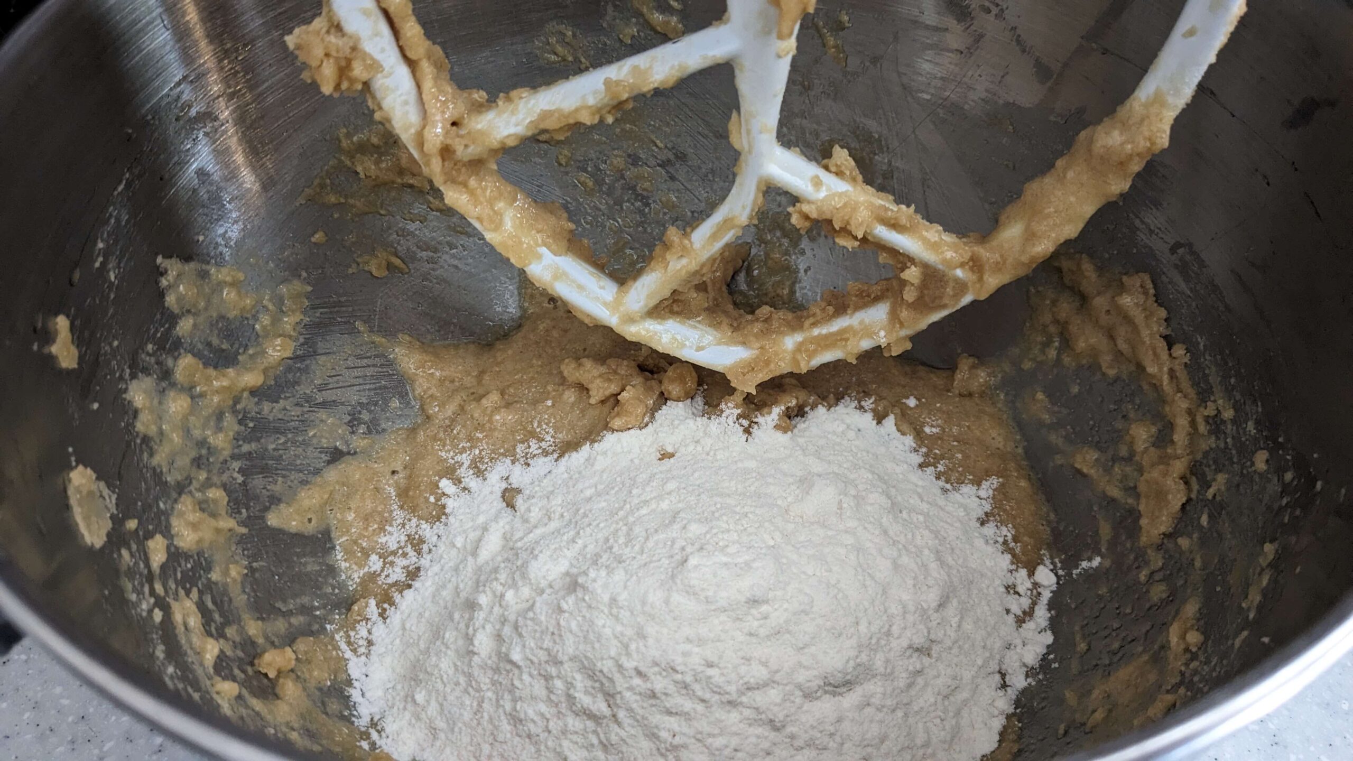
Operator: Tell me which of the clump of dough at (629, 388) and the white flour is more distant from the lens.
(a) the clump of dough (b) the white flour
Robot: (a)
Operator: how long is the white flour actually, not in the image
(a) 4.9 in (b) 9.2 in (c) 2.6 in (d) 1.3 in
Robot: (a)
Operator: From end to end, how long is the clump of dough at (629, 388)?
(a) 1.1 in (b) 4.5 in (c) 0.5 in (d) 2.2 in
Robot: (a)
